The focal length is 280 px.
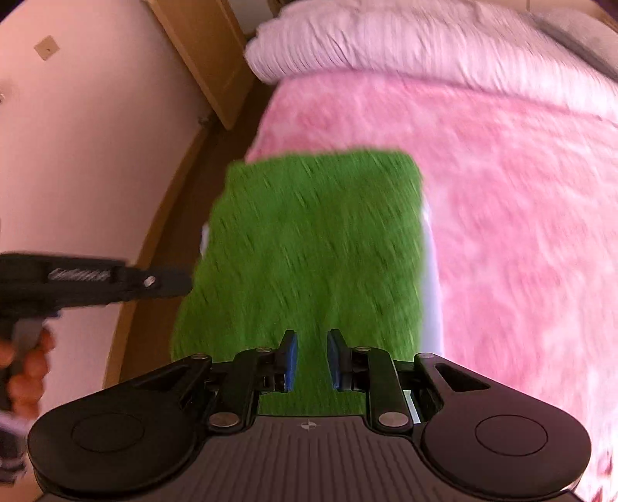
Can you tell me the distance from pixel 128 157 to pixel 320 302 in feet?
4.382

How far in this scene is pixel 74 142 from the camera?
781 millimetres

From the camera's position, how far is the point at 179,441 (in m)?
0.047

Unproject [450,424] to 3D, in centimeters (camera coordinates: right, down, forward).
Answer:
(3.2, 3.4, 5.2)

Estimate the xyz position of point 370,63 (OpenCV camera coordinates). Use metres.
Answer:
(0.124, -0.396, 0.444)

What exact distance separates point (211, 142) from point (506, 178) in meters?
1.665

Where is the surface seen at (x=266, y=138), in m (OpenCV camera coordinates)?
(-0.068, -0.223, 0.457)

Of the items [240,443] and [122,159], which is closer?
[240,443]

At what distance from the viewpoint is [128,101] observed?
0.988 meters

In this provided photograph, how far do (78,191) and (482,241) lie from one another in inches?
50.16

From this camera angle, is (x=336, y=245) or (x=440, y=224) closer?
(x=336, y=245)

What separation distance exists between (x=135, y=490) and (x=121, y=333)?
52.98 inches

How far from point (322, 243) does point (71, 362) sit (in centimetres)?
121.2

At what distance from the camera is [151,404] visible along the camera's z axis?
0.188 feet

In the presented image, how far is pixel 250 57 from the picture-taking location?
535 mm

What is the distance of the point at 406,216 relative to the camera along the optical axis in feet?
0.726

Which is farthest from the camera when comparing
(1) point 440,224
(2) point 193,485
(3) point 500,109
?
(3) point 500,109

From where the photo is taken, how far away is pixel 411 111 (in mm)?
403

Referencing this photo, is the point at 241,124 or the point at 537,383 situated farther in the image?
the point at 241,124

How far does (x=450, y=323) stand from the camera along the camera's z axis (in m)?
0.257

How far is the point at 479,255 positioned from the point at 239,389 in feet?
0.980

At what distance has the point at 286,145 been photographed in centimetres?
43.0

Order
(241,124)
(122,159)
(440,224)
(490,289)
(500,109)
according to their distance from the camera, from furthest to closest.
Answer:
(241,124), (122,159), (500,109), (440,224), (490,289)
